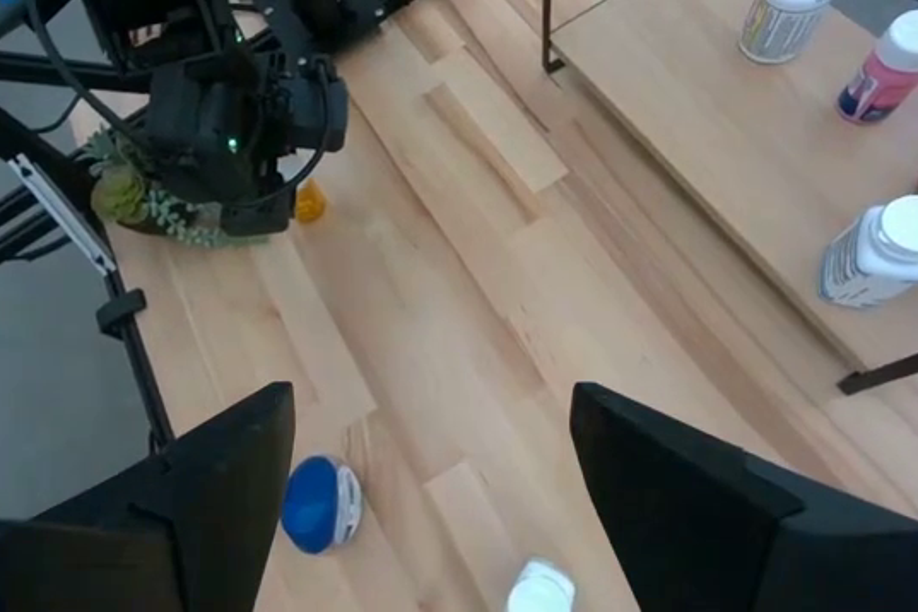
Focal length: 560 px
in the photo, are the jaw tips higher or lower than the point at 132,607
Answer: Higher
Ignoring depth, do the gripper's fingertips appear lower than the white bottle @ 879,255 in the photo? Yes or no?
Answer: Yes
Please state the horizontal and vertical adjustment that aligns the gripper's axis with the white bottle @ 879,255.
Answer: 29.6cm right, 3.5cm down
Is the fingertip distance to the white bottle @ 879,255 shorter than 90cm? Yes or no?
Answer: Yes
